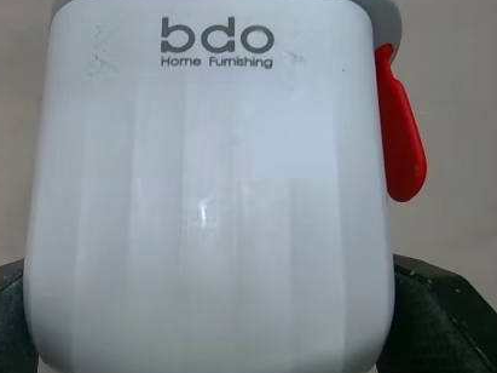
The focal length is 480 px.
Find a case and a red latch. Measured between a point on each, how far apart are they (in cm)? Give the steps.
Case: pixel (208, 213), depth ≈ 7.2 cm
Red latch: pixel (399, 127), depth ≈ 9.2 cm
Gap across the image ≈ 4.2 cm
Depth gap = 9.2 - 7.2 = 2.0 cm
Total distance = √(gap across the image² + depth gap²) = √(4.2² + 2.0²) = 4.7 cm
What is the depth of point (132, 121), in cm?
7.8
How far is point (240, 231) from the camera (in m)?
0.071
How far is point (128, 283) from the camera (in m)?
0.070
